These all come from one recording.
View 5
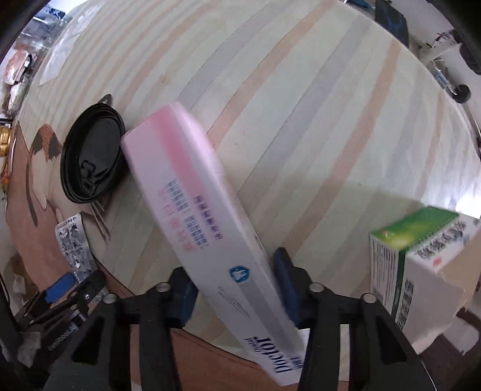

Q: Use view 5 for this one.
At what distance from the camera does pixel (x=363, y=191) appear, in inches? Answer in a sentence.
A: Pixel (x=363, y=191) has a depth from the camera of 4.3 in.
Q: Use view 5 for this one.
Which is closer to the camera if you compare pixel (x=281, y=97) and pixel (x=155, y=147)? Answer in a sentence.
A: Measured from the camera, the closer of pixel (x=281, y=97) and pixel (x=155, y=147) is pixel (x=155, y=147).
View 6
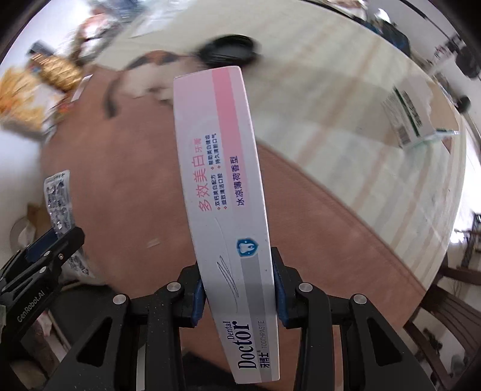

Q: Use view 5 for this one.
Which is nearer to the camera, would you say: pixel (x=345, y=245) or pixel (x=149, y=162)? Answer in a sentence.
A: Looking at pixel (x=345, y=245) and pixel (x=149, y=162), what sits nearer the lens is pixel (x=149, y=162).
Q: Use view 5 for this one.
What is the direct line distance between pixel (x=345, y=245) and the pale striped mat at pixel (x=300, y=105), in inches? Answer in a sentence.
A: Pixel (x=345, y=245) and the pale striped mat at pixel (x=300, y=105) sit about 4.0 in from each other.
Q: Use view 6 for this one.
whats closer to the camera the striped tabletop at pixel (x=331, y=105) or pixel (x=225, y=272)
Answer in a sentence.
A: Out of the striped tabletop at pixel (x=331, y=105) and pixel (x=225, y=272), closest to the camera is pixel (x=225, y=272).
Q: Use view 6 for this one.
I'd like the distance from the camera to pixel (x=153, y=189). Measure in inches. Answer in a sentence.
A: From the lens, pixel (x=153, y=189) is about 8.5 in away.
